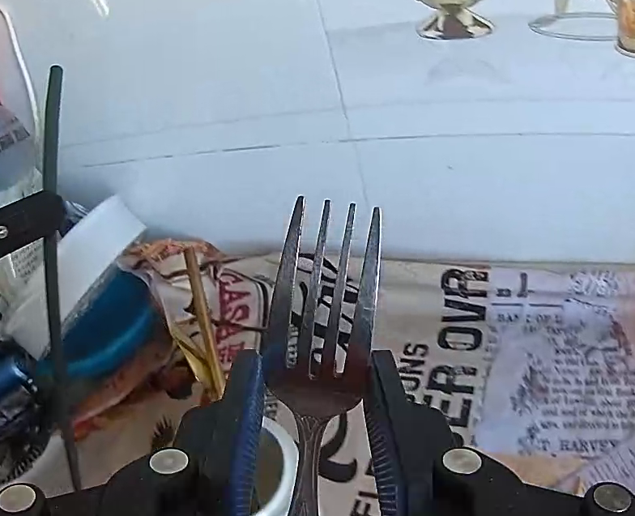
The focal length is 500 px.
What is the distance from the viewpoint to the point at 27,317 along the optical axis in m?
0.393

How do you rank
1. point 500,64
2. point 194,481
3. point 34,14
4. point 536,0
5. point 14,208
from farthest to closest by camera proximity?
point 34,14, point 500,64, point 536,0, point 14,208, point 194,481

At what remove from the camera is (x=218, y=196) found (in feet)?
1.659

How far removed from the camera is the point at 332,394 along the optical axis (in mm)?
117

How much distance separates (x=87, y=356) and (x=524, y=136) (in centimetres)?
44.8

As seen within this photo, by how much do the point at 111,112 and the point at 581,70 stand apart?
44.1 centimetres

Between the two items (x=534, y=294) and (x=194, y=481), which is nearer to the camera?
(x=194, y=481)

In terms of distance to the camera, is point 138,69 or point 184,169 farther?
point 184,169

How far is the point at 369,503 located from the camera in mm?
342

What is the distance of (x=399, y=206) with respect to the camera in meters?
0.444

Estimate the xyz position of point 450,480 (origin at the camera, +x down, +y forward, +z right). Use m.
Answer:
(0.037, 0.075, 0.022)

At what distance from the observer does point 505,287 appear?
411mm

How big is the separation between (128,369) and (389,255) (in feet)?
0.942

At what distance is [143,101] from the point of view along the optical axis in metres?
0.454

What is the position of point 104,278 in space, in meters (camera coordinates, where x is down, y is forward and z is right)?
(0.020, 0.453, -0.205)

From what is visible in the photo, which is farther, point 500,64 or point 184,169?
point 184,169

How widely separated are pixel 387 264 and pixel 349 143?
11.5 cm

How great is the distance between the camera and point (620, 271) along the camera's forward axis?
37.9cm

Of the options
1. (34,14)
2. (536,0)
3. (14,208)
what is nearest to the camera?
(14,208)

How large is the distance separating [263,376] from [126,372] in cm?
40.8

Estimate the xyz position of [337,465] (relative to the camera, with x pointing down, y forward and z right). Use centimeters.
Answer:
(16.5, 37.4, 1.6)

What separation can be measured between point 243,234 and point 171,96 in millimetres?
165

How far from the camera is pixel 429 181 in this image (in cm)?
41.7
